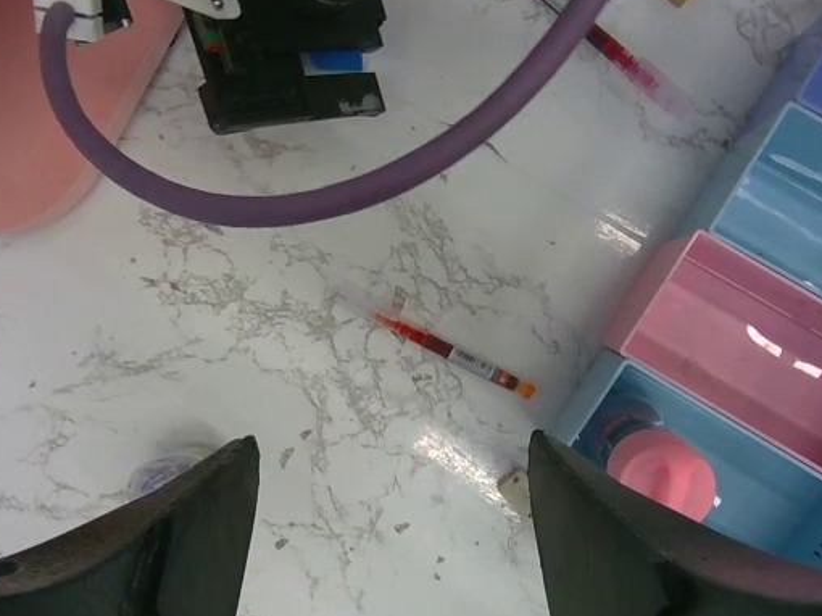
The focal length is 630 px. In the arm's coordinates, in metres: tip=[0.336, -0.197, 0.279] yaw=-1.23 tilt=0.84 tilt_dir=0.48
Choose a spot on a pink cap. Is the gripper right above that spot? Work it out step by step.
Pink cap: at (651, 462)
Where the gripper would land: (459, 379)
Error right in the image ≈ 0.092 m
Error up in the image ≈ -0.028 m
Image right, in the arm's axes = (cos(yaw), sin(yaw)) = (cos(-1.23), sin(-1.23)) = (0.334, -0.942)
Image up, in the arm's axes = (-sin(yaw), cos(yaw)) = (0.942, 0.334)
Move = error right × image right + error up × image up = 0.092 × (0.334, -0.942) + (-0.028) × (0.942, 0.334) = (0.004, -0.096) m
Target = tip + move = (0.336, -0.197) + (0.004, -0.096) = (0.340, -0.293) m
Distance to move = √(0.004² + (-0.096)²) = 0.096 m
Lined up (within 0.02 m)? 0.096 ≥ 0.02, so no
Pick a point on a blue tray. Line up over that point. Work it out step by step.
Blue tray: at (777, 507)
Where the gripper would land: (459, 379)
Error right in the image ≈ 0.196 m
Error up in the image ≈ -0.080 m
Image right, in the arm's axes = (cos(yaw), sin(yaw)) = (cos(-1.23), sin(-1.23)) = (0.334, -0.942)
Image up, in the arm's axes = (-sin(yaw), cos(yaw)) = (0.942, 0.334)
Move = error right × image right + error up × image up = 0.196 × (0.334, -0.942) + (-0.080) × (0.942, 0.334) = (-0.010, -0.211) m
Target = tip + move = (0.336, -0.197) + (-0.010, -0.211) = (0.326, -0.408) m
Distance to move = √((-0.010)² + (-0.211)²) = 0.211 m
Lined up already (within 0.02 m)? 0.211 ≥ 0.02, so no
